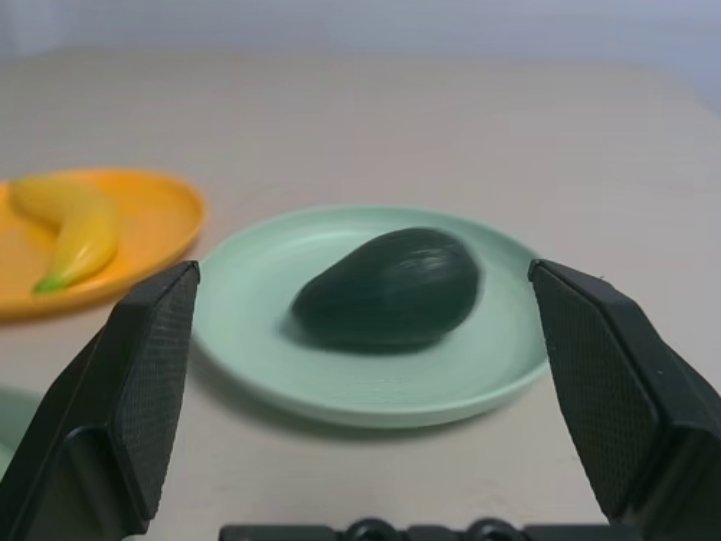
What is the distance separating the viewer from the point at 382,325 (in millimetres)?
244

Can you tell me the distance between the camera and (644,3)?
0.80 m

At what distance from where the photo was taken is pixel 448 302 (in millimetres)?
246

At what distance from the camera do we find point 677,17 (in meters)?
0.80

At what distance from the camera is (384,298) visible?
0.24 meters

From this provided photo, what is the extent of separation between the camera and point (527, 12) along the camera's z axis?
81.7 centimetres

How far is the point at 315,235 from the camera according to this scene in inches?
13.13
